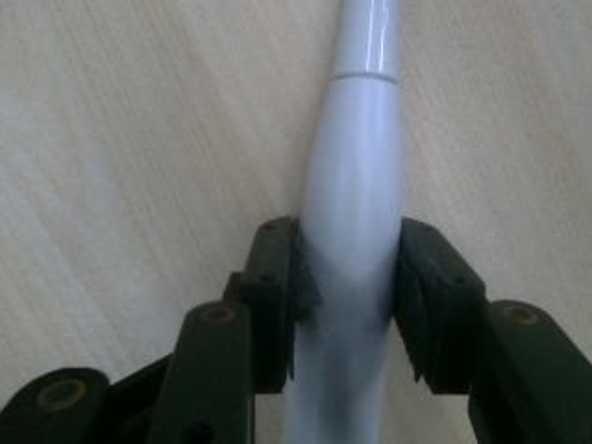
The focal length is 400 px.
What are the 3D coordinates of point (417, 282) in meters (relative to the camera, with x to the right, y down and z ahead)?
(0.025, 0.012, 0.081)

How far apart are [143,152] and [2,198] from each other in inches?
1.61

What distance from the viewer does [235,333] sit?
65 mm

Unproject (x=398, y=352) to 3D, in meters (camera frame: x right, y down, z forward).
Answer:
(0.027, 0.035, 0.106)

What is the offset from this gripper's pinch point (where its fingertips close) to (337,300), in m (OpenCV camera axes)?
(-0.003, 0.008, -0.026)

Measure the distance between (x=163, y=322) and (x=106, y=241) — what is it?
0.028m

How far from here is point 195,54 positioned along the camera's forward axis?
105mm

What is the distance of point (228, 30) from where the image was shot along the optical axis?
0.343 ft

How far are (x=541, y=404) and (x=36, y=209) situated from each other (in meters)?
0.122

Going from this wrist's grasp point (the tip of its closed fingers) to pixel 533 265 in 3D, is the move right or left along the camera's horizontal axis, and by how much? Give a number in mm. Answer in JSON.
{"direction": "right", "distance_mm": 57}

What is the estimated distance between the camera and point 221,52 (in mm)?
105

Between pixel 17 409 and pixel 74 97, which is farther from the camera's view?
pixel 74 97

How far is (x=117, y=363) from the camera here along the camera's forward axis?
11.7 cm

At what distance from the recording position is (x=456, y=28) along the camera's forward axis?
0.343ft

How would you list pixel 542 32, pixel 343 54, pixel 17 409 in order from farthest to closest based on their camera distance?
pixel 542 32
pixel 343 54
pixel 17 409

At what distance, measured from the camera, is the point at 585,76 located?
10.6cm

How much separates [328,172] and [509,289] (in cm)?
7.0

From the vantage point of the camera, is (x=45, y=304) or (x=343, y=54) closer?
(x=343, y=54)

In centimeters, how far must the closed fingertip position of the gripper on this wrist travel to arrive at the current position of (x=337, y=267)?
2.7

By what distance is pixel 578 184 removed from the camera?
4.34 inches

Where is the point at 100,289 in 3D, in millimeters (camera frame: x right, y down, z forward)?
(-55, 19, 114)

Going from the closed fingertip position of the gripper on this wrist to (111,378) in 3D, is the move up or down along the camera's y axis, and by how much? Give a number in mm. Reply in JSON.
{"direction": "down", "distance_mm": 37}

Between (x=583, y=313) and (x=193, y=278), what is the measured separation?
0.114 m

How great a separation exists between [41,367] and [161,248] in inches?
1.99

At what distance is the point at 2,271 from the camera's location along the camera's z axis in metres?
0.114

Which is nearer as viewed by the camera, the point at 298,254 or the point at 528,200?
the point at 298,254

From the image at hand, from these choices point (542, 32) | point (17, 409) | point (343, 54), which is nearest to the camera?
point (17, 409)
